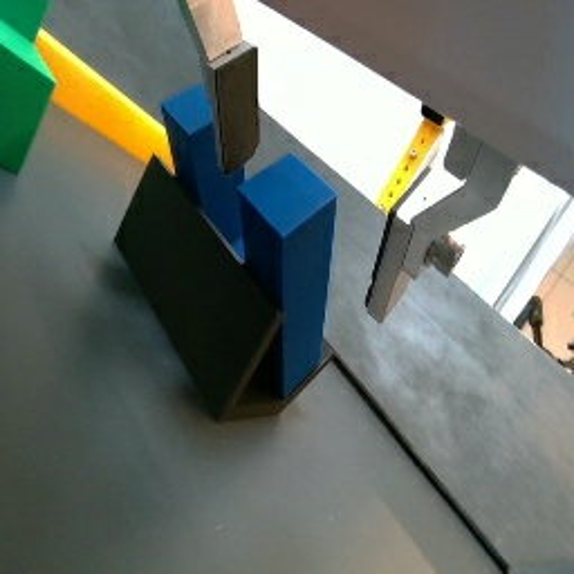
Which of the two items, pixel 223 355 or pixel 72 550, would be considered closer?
pixel 72 550

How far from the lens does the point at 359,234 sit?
0.485m

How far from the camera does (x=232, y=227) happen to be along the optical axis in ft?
0.730

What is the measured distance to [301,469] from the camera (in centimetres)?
18.3

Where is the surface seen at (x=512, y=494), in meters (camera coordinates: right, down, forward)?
(0.209, 0.139, 0.313)

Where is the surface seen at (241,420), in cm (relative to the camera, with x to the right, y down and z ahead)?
(-2.0, 4.9, 17.6)

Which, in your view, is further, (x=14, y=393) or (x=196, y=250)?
(x=196, y=250)

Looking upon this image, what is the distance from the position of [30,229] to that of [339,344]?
29.9cm

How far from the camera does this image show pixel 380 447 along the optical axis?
292mm

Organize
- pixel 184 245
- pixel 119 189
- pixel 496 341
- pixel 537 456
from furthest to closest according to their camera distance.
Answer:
pixel 496 341, pixel 537 456, pixel 119 189, pixel 184 245

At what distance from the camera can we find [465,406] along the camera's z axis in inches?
14.01

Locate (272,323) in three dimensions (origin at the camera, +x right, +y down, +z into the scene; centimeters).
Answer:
(-0.3, 1.1, 15.4)

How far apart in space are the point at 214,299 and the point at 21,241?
0.286ft

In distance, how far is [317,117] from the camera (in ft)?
3.031

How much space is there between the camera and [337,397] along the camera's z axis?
30.7 centimetres

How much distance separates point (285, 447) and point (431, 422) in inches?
8.59

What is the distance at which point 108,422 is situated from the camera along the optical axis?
11.9cm

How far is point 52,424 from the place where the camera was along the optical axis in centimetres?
10.4

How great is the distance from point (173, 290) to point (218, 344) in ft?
0.126

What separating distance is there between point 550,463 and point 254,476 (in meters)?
0.327

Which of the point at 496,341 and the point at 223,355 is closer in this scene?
the point at 223,355

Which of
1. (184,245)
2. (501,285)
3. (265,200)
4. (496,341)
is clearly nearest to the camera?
(265,200)

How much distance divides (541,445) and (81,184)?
0.439 metres
